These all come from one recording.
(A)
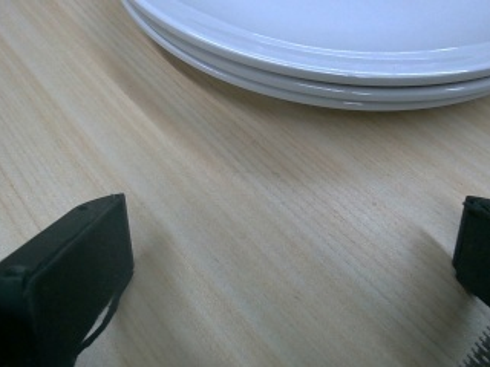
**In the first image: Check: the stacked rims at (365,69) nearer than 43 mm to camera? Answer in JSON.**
{"value": false}

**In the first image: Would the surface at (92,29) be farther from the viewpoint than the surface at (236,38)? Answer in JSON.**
{"value": true}

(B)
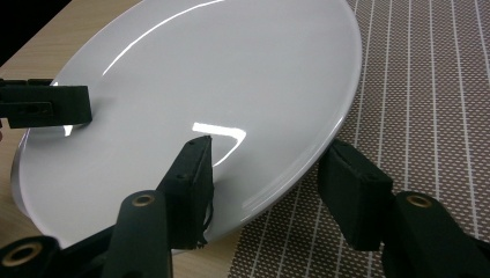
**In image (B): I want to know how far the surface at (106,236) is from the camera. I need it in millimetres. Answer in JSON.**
{"value_mm": 64}

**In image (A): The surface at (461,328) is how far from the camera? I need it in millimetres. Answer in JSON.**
{"value_mm": 86}

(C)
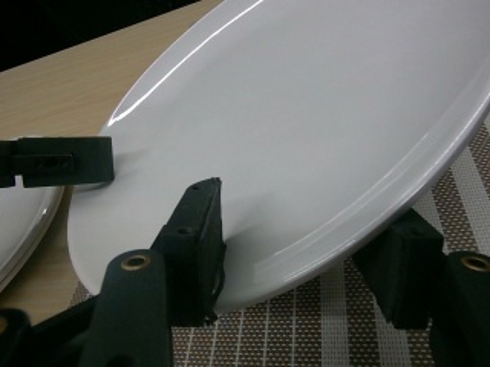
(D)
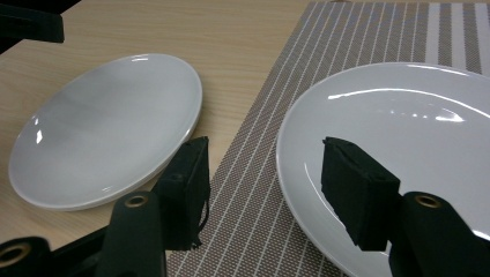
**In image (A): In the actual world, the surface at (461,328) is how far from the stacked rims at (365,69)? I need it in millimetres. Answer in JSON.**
{"value_mm": 75}

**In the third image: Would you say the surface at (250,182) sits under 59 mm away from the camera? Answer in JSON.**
{"value": false}

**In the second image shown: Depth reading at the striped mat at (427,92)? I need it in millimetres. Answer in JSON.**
{"value_mm": 148}

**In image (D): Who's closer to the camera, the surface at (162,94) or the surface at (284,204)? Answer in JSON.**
{"value": "surface at (284,204)"}

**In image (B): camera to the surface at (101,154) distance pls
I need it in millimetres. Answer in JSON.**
{"value_mm": 142}

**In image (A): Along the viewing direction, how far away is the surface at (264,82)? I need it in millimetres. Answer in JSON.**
{"value_mm": 99}

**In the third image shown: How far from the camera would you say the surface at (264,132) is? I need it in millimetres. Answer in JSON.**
{"value_mm": 142}

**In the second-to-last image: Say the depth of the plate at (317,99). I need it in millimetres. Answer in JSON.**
{"value_mm": 128}

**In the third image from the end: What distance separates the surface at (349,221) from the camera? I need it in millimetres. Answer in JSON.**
{"value_mm": 73}

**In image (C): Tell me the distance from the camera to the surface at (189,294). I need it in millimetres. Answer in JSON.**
{"value_mm": 71}

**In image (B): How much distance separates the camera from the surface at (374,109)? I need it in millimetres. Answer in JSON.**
{"value_mm": 153}

